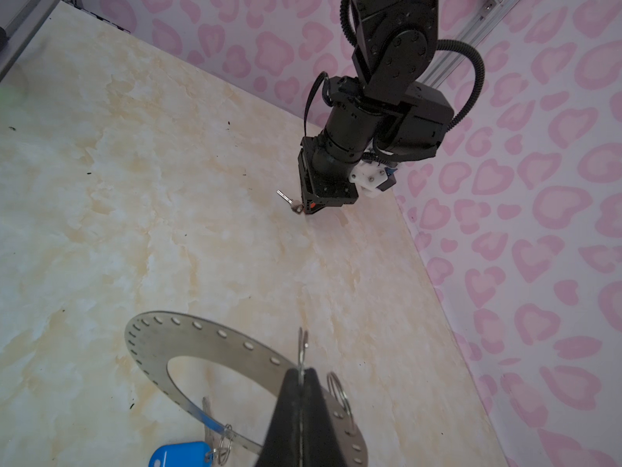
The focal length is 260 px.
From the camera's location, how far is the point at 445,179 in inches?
24.78

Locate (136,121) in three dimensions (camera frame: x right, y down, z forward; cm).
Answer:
(-24.0, -14.4, 34.9)

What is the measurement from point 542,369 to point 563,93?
450 millimetres

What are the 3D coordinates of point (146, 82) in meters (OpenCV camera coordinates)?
(-0.256, -0.219, 0.395)

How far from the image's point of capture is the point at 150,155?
0.335 metres

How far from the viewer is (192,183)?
351 mm

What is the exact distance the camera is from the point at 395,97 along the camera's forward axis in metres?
0.246

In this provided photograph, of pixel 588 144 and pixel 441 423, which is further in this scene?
pixel 588 144

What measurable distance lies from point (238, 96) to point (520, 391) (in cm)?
71.8

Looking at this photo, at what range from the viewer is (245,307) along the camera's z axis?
0.305 metres

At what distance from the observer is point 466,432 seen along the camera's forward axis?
16.26 inches

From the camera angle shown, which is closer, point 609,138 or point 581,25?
point 609,138

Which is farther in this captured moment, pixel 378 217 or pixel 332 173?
pixel 378 217

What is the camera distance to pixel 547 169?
485 mm

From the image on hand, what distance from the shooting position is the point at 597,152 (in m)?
0.439

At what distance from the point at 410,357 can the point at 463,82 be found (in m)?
0.596

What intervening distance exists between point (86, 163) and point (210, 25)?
1.313ft
